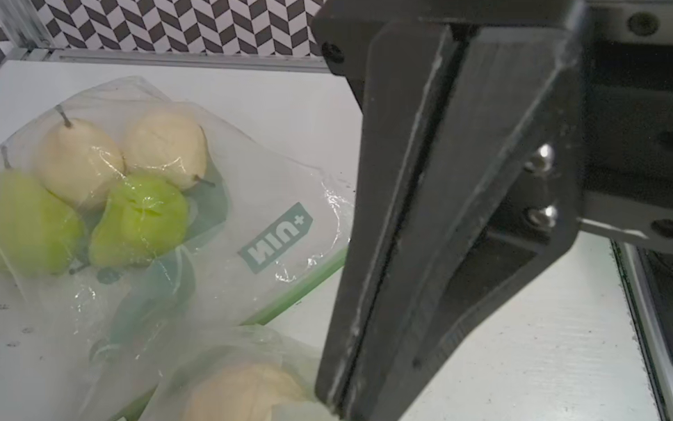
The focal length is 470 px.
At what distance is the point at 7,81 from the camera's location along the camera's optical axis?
0.573m

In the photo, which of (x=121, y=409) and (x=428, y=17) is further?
(x=121, y=409)

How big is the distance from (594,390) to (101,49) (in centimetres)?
68.3

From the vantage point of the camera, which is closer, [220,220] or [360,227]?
[360,227]

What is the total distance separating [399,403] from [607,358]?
0.340 meters

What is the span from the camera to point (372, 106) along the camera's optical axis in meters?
0.101

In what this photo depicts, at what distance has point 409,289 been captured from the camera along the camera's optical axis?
0.091 meters

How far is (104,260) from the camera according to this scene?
1.323 ft

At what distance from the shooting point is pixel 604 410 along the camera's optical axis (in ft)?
1.155

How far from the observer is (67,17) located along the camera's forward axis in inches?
23.99

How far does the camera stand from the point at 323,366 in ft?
0.329

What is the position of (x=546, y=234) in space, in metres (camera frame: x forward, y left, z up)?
(0.119, -0.053, -0.005)

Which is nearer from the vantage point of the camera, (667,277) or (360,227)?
(360,227)

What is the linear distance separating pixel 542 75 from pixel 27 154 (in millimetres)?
419

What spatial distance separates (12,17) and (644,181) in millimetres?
720

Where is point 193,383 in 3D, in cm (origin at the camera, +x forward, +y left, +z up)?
(36.7, 10.8, -12.1)

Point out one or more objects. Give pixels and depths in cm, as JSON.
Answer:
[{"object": "cream pear", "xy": [236, 408], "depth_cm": 30.6}]

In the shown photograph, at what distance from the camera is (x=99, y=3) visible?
592 millimetres
